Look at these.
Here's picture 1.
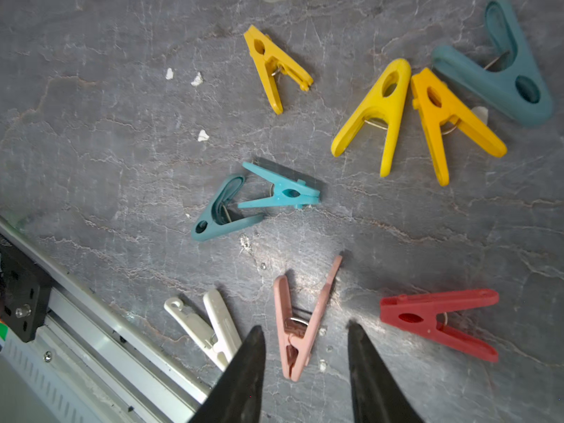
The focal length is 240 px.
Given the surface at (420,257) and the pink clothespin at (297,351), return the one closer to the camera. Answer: The surface at (420,257).
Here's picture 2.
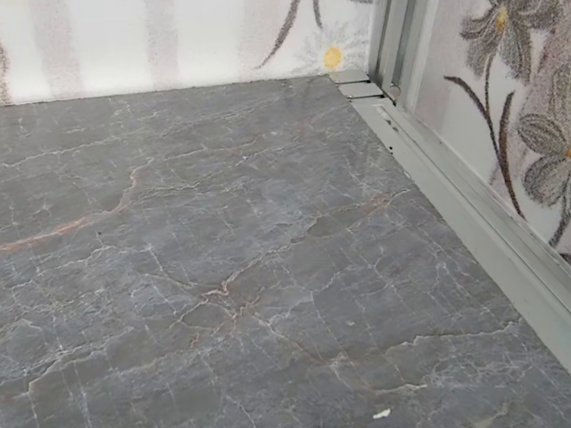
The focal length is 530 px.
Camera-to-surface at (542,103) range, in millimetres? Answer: ~401 mm.
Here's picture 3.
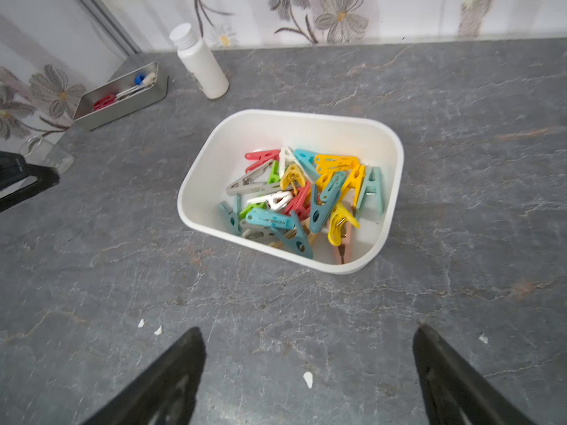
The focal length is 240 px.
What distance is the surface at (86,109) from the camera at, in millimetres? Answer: ~596 mm.
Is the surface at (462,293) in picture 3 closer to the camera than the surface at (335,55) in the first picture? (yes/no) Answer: No.
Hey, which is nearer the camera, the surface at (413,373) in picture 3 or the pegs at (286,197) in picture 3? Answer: The surface at (413,373) in picture 3.
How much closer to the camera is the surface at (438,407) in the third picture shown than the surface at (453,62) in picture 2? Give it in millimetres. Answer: 393 mm.
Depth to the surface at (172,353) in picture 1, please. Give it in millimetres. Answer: ~210 mm.
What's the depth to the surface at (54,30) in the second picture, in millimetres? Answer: ~433 mm.
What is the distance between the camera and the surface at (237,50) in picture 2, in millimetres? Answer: ~496 mm.
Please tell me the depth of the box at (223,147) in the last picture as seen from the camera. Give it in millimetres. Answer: ~339 mm.
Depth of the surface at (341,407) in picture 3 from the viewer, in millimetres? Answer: ~218 mm.
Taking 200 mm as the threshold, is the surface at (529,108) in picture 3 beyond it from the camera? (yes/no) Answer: Yes.
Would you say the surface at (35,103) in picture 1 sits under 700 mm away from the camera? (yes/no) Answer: Yes.
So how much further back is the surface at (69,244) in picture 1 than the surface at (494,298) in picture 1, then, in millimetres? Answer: ~157 mm.
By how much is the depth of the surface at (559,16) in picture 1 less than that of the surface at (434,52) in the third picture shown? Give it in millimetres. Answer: 252 mm.
